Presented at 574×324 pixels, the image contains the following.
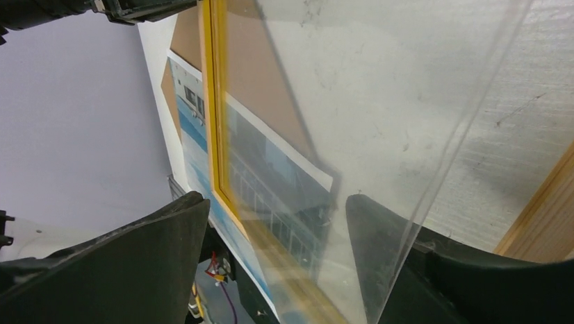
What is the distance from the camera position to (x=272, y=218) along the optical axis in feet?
1.16

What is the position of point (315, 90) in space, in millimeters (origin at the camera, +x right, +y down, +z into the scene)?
(21, -54, 230)

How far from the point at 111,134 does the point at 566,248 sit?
0.80m

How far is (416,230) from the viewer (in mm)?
186

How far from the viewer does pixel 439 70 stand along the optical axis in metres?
0.15

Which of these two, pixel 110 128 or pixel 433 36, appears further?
pixel 110 128

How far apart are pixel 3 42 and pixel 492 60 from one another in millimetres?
408

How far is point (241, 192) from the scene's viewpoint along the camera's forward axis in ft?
1.34

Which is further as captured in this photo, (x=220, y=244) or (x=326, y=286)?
(x=220, y=244)

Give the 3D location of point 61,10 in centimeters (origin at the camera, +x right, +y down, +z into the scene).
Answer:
(-22.0, -14.8, 28.5)

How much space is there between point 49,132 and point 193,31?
0.48m

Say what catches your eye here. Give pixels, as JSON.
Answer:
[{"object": "clear sheet", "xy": [379, 98]}]

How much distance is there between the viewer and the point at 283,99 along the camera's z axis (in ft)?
0.88

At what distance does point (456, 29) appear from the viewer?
13.9 cm

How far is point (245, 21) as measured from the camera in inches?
11.04

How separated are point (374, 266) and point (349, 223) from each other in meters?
0.14

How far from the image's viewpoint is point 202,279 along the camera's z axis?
2.698 feet

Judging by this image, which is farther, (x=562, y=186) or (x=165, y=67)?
(x=165, y=67)
